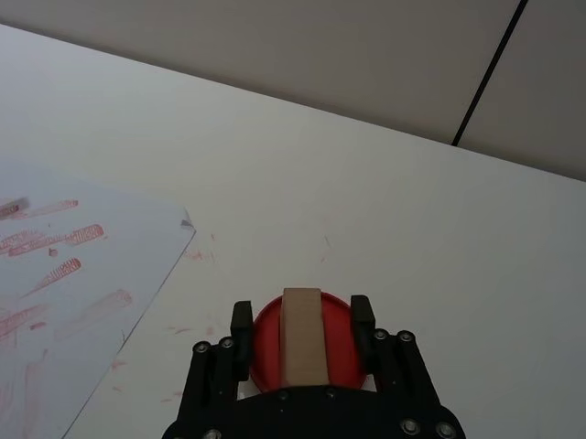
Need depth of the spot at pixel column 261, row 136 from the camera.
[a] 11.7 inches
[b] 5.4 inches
a

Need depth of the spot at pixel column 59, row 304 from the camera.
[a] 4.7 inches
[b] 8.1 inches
b

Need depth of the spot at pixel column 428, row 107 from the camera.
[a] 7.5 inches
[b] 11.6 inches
b

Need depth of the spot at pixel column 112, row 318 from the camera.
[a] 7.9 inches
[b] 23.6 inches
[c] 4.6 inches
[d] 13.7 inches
a

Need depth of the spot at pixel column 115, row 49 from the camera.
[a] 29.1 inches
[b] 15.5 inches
b

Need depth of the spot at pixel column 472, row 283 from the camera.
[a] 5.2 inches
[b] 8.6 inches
b

